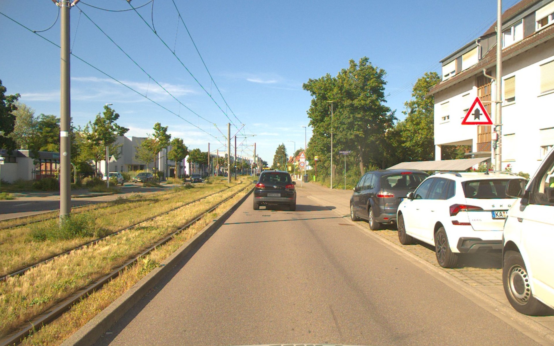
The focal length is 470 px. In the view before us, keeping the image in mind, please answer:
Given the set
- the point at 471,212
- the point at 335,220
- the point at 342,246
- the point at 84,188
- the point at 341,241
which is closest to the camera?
the point at 471,212

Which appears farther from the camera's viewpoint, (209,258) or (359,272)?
(209,258)

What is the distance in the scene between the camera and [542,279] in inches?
189

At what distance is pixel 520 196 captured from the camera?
16.0 ft

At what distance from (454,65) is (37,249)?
2871 cm

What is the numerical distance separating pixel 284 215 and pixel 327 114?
3484 cm

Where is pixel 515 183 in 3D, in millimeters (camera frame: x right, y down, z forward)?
(2502, 107, 4882)

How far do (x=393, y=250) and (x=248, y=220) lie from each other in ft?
22.1

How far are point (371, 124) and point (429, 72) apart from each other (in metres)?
8.04

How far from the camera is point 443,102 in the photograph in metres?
32.7

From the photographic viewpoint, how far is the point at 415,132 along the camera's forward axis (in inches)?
1817

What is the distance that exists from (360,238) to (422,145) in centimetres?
3998

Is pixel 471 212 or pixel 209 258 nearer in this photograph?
pixel 471 212

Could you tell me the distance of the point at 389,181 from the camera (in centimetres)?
1316

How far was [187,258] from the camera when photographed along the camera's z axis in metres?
8.54

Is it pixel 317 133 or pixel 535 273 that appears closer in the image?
pixel 535 273

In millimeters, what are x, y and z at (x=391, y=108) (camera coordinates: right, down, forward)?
(11825, -6337, 48318)

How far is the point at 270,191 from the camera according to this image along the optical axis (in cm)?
1900

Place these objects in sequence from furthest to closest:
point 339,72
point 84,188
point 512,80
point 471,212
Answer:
point 339,72
point 84,188
point 512,80
point 471,212

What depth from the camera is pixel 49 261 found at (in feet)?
28.5

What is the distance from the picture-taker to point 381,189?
41.3ft

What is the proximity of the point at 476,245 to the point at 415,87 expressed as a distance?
44.2 meters

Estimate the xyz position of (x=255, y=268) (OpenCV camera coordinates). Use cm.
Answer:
(-35, 148, 758)
